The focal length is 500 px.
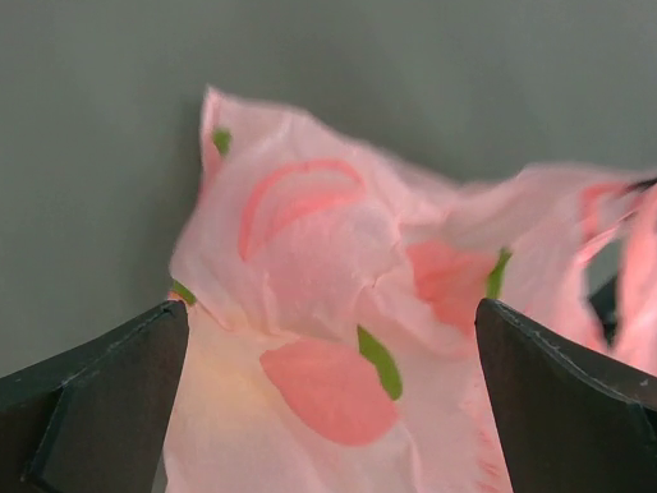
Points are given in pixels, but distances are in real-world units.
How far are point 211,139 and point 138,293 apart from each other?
0.107 metres

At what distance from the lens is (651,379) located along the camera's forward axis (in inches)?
3.44

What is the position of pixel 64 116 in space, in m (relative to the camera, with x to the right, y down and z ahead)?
(-0.161, -0.079, 0.302)

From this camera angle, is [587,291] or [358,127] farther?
[587,291]

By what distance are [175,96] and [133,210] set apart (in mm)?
80

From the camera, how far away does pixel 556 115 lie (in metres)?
0.453

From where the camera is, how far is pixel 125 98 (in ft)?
1.036

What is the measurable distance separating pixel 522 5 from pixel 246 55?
264 mm

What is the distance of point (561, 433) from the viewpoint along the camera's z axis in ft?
0.308

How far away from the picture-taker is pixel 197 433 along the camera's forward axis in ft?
0.824

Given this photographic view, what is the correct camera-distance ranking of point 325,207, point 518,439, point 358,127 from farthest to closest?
1. point 358,127
2. point 325,207
3. point 518,439

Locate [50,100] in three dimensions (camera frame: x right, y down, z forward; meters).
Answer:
(-0.168, -0.089, 0.300)

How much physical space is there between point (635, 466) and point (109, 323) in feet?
0.975

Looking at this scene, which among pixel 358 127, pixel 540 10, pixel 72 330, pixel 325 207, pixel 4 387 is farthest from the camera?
pixel 540 10

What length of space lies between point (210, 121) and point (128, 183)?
65 mm

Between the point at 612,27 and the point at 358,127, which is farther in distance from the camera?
the point at 612,27

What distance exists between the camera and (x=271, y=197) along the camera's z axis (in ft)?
0.872

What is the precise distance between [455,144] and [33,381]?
37.4cm

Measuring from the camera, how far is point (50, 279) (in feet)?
0.971

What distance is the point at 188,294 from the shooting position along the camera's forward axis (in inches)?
10.35

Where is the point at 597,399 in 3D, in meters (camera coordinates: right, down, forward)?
(0.044, 0.025, 0.081)

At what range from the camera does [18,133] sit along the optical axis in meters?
0.293

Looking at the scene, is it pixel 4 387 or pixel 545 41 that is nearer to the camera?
pixel 4 387
